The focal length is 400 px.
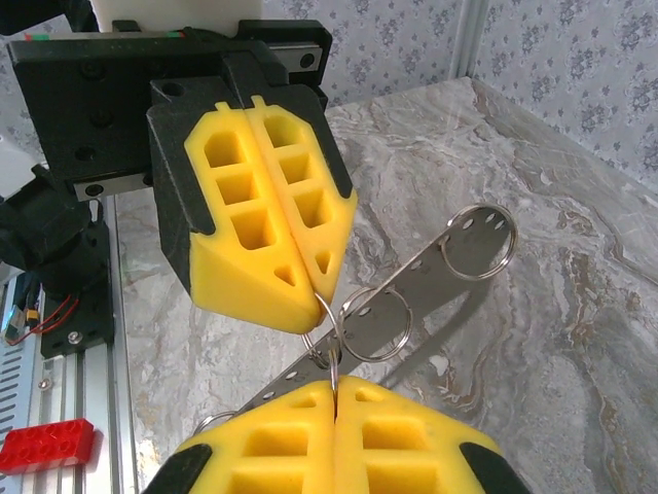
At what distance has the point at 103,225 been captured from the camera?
1.784ft

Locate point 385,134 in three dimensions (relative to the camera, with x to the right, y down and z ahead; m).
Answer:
(0.094, -0.195, 0.692)

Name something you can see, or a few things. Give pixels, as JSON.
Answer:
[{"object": "flat metal strip", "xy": [432, 273]}]

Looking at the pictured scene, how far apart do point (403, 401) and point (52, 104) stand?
0.117 meters

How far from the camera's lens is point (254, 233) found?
11.2 centimetres

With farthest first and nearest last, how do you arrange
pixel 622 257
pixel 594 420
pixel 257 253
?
1. pixel 622 257
2. pixel 594 420
3. pixel 257 253

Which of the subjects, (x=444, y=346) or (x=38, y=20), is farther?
(x=444, y=346)

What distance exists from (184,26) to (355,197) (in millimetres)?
89

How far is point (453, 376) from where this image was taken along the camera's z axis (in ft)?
1.284

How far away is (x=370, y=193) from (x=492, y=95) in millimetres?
390

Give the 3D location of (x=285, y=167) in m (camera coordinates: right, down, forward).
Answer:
(-0.013, -0.023, 0.117)

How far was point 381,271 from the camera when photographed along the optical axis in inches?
19.10

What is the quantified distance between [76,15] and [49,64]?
80mm

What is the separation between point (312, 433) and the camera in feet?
0.222

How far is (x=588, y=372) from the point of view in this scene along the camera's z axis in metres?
0.390

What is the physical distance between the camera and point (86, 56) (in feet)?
0.341

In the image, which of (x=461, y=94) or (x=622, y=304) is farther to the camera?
(x=461, y=94)

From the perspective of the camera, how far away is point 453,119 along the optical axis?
2.355 ft
